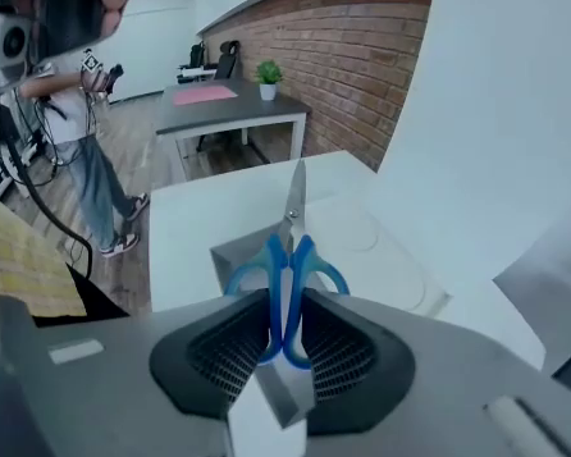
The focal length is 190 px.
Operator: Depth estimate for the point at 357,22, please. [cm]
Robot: From the lens, the point at 357,22 is about 48.3 centimeters away.
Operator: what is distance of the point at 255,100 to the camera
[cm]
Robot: The picture puts the point at 255,100 at a depth of 101.1 centimeters.
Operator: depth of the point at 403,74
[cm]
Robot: From where the picture was taken, the point at 403,74 is about 47.0 centimeters away.
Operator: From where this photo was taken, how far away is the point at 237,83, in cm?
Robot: In this image, the depth of the point at 237,83 is roughly 131.5 centimeters.
